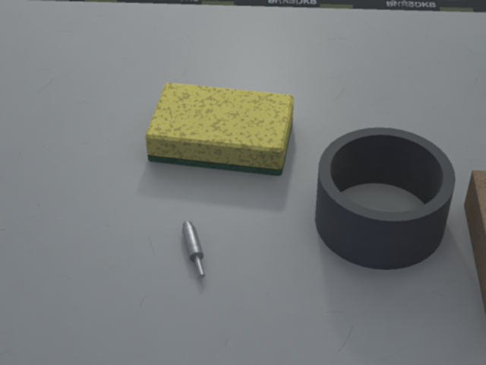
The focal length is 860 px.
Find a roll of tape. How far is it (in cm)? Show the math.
Pixel: (389, 167)
Endpoints: (380, 269), (390, 128)
Size in the image = √((390 - 380)² + (269 - 128)²) = 141 px
Physical size ≈ 10.3 cm
Distance = focal length · physical size / size in the image = 860 · 10.3 / 141 = 62.8 cm
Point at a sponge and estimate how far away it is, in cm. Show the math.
Pixel: (221, 128)
Endpoints: (150, 120), (289, 136)
Size in the image = √((289 - 150)² + (136 - 120)²) = 140 px
Physical size ≈ 10.6 cm
Distance = focal length · physical size / size in the image = 860 · 10.6 / 140 = 65.1 cm
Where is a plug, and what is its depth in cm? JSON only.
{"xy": [193, 245], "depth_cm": 58.8}
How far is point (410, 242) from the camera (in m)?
0.568
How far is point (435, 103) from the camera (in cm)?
71.1
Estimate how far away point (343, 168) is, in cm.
62.1
